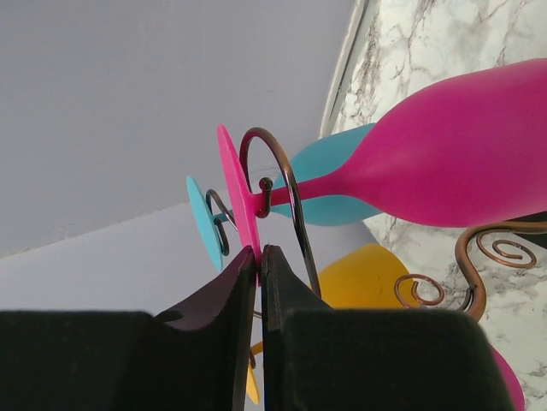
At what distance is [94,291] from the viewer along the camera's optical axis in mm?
534

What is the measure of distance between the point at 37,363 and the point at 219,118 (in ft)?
1.846

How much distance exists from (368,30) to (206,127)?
295mm

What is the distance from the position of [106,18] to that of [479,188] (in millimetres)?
423

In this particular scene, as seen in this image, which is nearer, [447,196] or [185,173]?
[447,196]

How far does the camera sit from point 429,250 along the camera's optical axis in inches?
20.11

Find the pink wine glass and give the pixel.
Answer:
(453, 154)

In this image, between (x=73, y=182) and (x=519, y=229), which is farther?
(x=73, y=182)

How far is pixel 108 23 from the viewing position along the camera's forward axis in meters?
0.384

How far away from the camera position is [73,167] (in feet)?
1.635

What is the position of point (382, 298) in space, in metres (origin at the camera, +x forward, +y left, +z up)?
(0.288, -0.091, -0.076)

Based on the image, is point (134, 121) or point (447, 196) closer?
point (447, 196)

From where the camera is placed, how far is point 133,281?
21.81 inches

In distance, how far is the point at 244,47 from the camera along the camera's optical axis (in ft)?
1.590

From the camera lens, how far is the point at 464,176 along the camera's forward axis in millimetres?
149

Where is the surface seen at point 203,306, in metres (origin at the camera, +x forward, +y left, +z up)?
(0.080, 0.017, -0.023)

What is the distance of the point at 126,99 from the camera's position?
1.520 ft

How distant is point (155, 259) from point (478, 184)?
539mm
